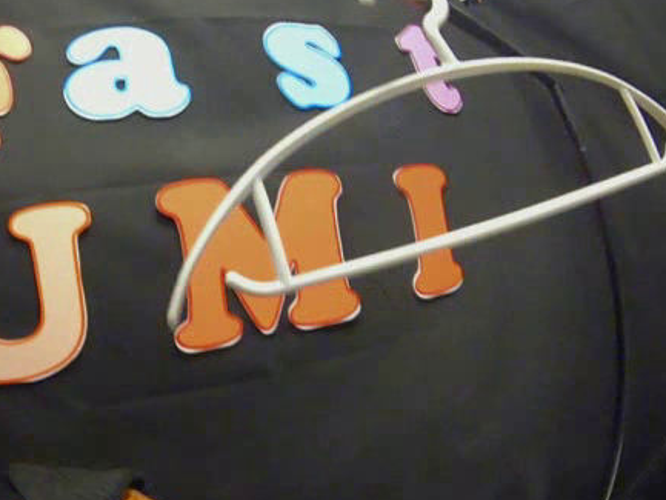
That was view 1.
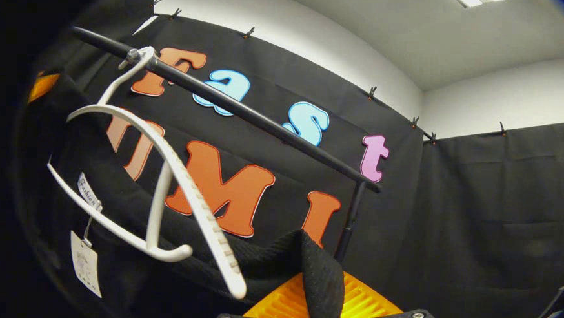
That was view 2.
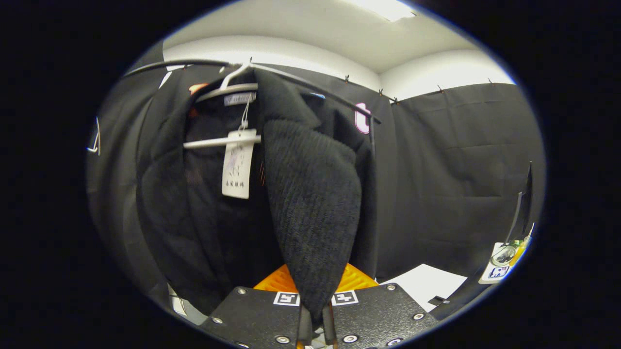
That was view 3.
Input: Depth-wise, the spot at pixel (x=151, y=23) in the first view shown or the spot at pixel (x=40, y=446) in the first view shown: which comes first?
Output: the spot at pixel (x=40, y=446) in the first view shown
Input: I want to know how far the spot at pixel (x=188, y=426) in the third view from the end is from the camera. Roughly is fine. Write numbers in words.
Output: six hundred seventy-five millimetres
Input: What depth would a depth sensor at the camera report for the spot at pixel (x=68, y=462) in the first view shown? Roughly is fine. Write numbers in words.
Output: five hundred ninety-three millimetres
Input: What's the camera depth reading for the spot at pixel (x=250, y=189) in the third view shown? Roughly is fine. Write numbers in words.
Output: one hundred eighty-eight millimetres
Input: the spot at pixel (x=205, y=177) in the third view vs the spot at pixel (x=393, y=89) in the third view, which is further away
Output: the spot at pixel (x=393, y=89) in the third view
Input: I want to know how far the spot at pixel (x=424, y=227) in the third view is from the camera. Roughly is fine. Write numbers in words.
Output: nine hundred fifty-four millimetres
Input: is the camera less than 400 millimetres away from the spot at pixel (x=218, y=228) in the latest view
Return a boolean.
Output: true
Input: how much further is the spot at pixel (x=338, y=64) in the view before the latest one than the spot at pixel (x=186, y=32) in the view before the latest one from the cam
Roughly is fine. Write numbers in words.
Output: seven hundred forty-two millimetres
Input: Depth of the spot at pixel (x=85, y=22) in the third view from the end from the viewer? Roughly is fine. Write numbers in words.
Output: seven hundred three millimetres
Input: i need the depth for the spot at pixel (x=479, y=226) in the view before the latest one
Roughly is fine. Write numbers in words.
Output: six hundred thirteen millimetres
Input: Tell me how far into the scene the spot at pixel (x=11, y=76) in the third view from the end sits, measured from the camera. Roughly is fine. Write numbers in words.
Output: six hundred fourteen millimetres
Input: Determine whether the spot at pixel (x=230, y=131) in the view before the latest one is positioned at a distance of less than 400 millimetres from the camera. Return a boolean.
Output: false
